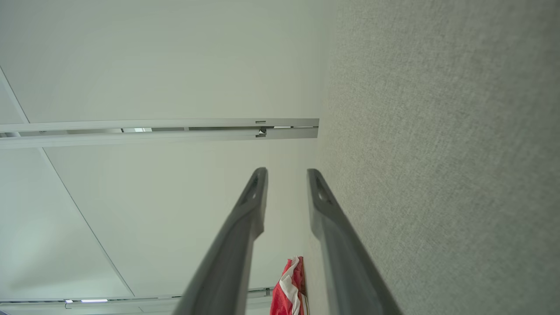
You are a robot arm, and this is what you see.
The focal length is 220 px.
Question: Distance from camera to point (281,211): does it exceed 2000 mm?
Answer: no

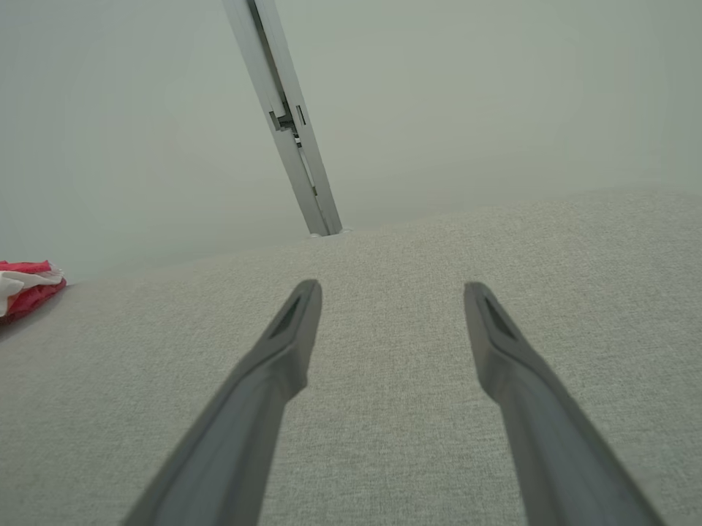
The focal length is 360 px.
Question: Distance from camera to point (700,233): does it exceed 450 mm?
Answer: no

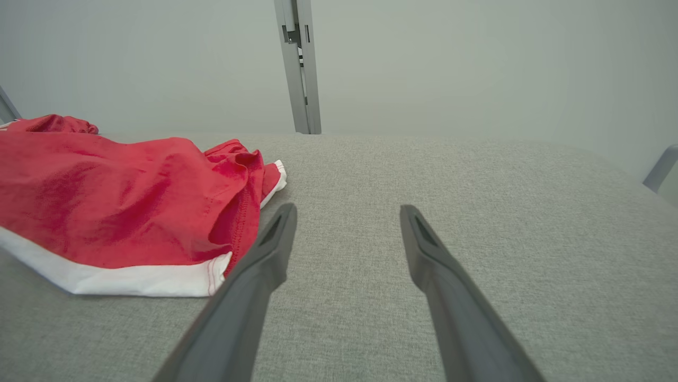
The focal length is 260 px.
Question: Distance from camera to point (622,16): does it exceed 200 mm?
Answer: yes

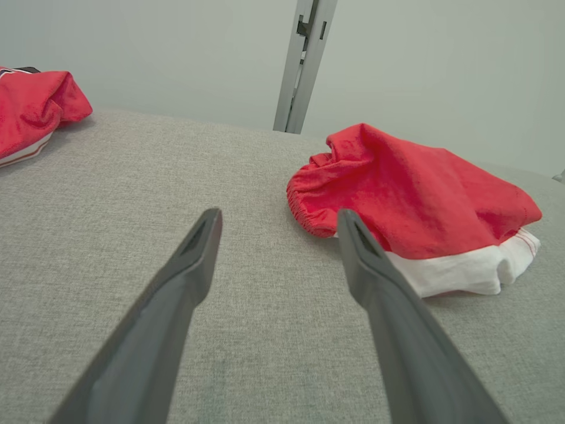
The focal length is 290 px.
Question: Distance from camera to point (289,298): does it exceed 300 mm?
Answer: no

